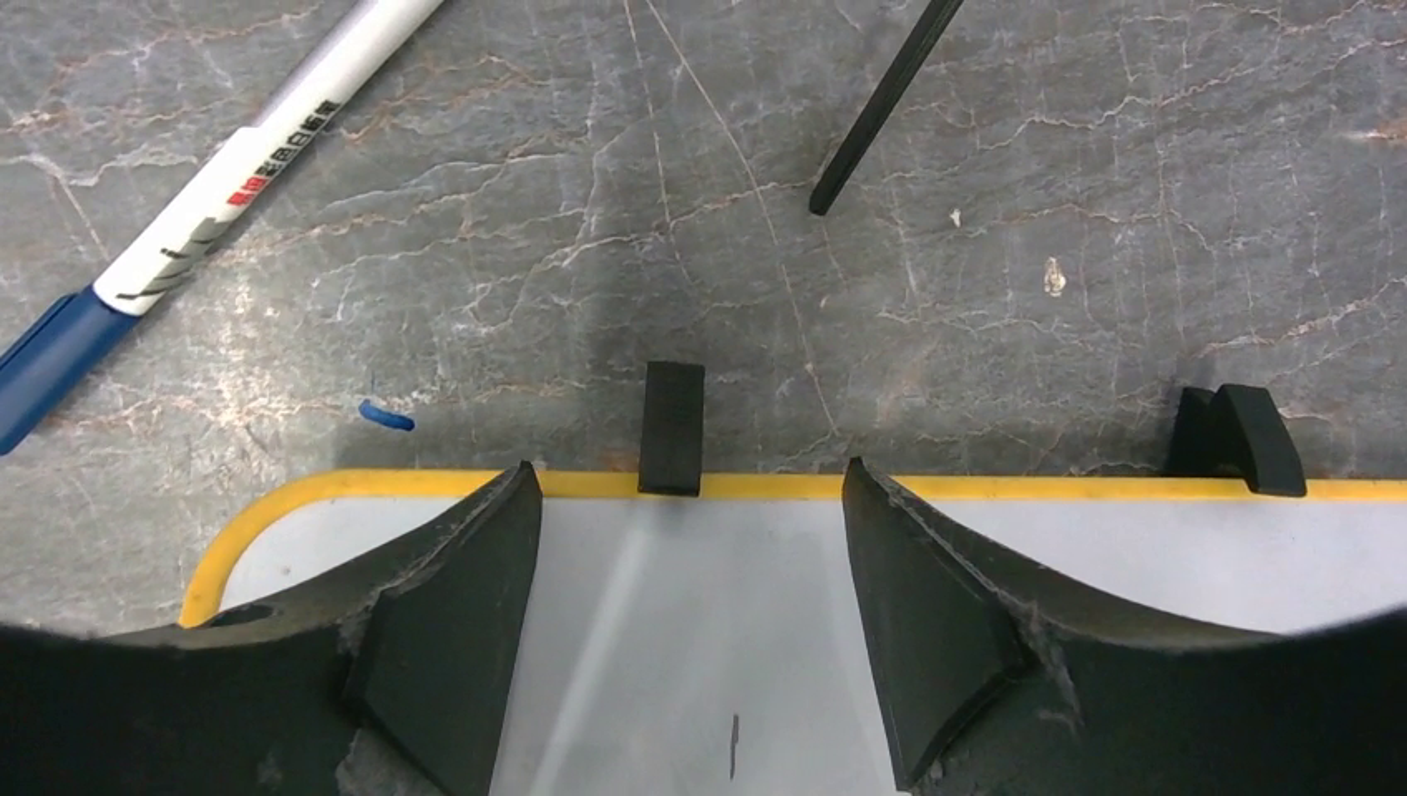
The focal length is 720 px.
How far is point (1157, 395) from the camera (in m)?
0.21
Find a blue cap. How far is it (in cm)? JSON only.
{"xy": [70, 339], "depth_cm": 14.6}
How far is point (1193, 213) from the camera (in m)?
0.19
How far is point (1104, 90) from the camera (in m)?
0.18
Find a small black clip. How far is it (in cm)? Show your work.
Pixel: (1233, 440)
Edges: (1236, 475), (1253, 387)
Span in pixels = √((1253 − 1236)² + (475 − 387)²) = 90 px
Physical span ≈ 2.4 cm
Depth = focal length × physical span ÷ span in pixels = 720 × 2.4 ÷ 90 = 19.2 cm
